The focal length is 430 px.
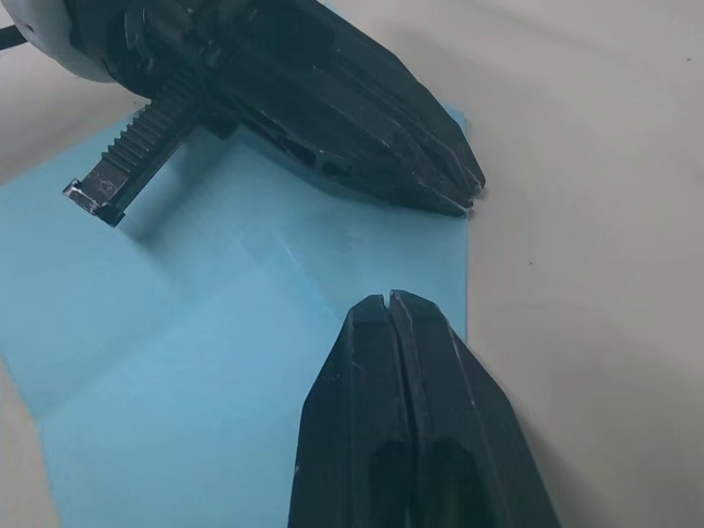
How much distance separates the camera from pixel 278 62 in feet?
0.344

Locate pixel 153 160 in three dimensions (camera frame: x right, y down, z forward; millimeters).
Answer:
(-53, -27, 113)

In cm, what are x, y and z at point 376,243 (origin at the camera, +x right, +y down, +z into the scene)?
(0.6, -0.4, 11.3)

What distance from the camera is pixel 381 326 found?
0.245 ft

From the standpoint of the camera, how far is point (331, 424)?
61 millimetres

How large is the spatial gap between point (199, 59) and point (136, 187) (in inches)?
1.44

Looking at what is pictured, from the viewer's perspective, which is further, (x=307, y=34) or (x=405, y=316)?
(x=307, y=34)

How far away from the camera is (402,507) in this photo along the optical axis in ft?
0.197

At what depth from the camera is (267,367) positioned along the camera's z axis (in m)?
0.099

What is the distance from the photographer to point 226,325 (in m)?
0.105

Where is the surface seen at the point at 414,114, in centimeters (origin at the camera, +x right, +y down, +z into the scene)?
(1.6, -3.7, 10.8)

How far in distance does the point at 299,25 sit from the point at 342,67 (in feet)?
0.048

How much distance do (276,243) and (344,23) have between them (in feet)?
0.194

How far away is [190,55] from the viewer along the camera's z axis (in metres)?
0.105

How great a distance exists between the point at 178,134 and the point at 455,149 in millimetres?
74

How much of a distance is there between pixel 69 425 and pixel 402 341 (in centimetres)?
8.2

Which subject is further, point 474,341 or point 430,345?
point 474,341

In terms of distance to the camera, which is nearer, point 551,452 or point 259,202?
point 551,452

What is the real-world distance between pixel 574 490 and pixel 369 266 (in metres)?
0.064

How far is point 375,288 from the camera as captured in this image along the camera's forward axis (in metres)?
0.104

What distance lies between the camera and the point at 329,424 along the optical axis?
0.200 feet
